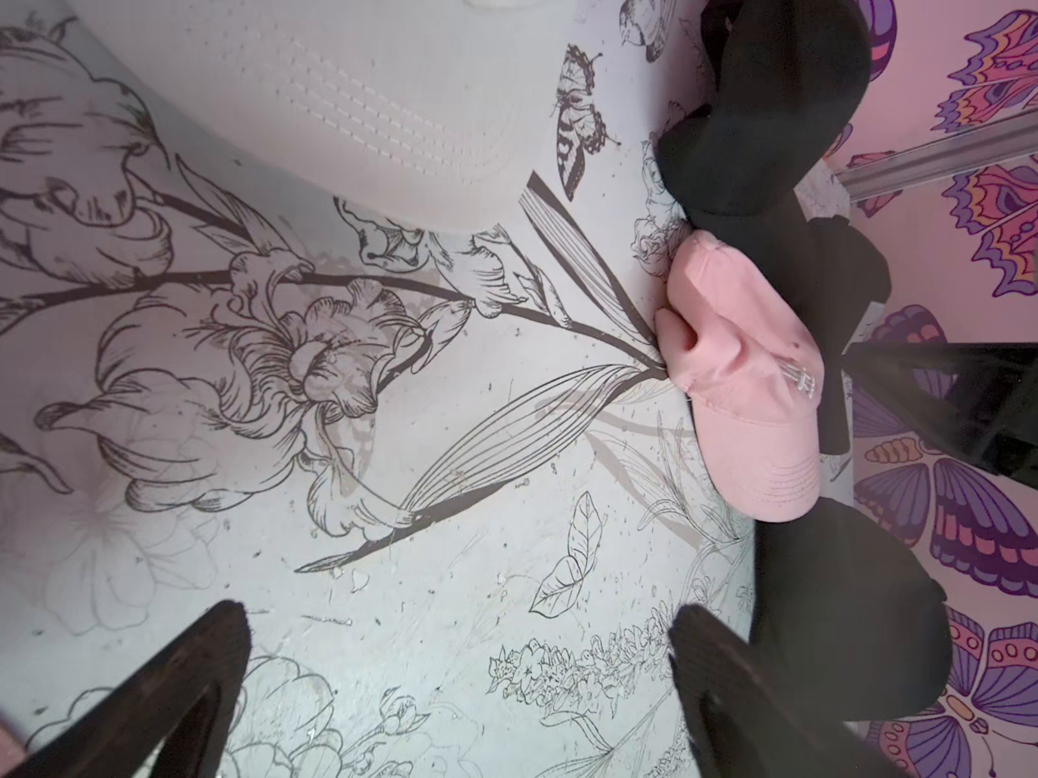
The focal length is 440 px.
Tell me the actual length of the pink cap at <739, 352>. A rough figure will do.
End to end, the pink cap at <739, 352> spans about 0.21 m.
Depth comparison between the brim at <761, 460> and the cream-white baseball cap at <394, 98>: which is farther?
Seen from the camera, of the brim at <761, 460> and the cream-white baseball cap at <394, 98> the further one is the brim.
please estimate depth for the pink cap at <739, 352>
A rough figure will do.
The camera sees the pink cap at <739, 352> at a depth of 0.27 m.
